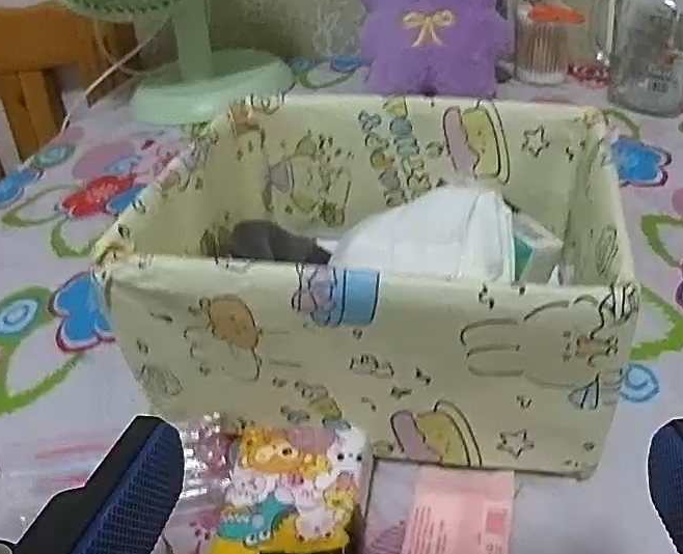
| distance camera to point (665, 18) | 18 inches |
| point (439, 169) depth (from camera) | 13 inches |
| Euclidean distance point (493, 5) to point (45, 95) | 23 inches |
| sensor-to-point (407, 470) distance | 10 inches |
